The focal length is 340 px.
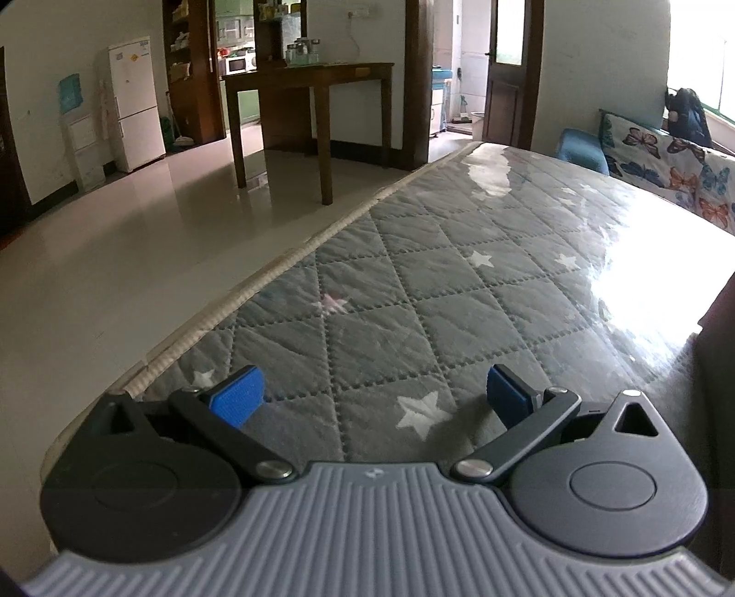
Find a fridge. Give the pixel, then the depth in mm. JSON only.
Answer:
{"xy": [136, 104], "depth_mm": 2400}

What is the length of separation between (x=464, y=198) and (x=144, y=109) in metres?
3.663

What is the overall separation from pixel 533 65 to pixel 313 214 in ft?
4.971

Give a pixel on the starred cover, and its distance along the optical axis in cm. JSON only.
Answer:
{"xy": [414, 294], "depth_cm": 21.0}

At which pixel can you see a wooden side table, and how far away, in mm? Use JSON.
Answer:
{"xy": [313, 83], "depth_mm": 1446}

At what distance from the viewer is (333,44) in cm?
195.9

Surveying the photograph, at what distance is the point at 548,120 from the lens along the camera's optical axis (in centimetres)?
160.1

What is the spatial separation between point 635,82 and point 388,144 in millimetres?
1688

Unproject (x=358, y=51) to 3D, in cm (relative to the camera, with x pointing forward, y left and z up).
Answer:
(192.2, 11.0, 160.0)

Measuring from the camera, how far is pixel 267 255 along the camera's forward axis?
1450 mm

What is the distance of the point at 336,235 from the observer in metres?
0.265

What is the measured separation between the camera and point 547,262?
0.780ft

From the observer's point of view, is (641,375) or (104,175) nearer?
(641,375)

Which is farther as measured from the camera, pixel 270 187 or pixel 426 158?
pixel 426 158

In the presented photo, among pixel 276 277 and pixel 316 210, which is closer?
pixel 276 277

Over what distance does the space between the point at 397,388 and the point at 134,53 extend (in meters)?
3.826

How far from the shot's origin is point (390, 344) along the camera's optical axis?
0.177 m

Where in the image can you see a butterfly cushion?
(666, 161)

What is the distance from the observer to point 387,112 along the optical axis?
210.2 centimetres

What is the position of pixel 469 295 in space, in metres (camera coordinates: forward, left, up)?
(0.208, -0.059, -0.005)

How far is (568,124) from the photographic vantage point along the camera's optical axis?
1.539 metres
